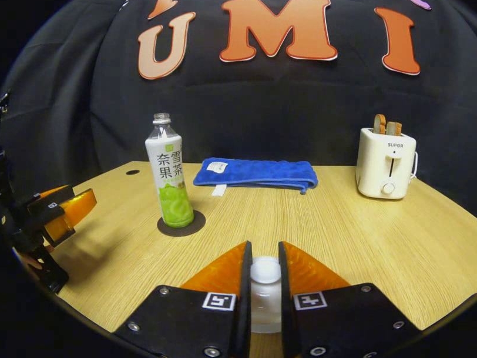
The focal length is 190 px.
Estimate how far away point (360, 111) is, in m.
0.547
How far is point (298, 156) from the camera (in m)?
0.649
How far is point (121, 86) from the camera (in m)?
0.622
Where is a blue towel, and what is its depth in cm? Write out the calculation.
Location: (246, 173)
Endpoints: (198, 172), (317, 178)
Span in pixels = √((317 - 198)² + (178 - 172)²) = 119 px
Physical span ≈ 34.8 cm
Depth = focal length × physical span / span in pixels = 190 × 34.8 / 119 = 55.6 cm
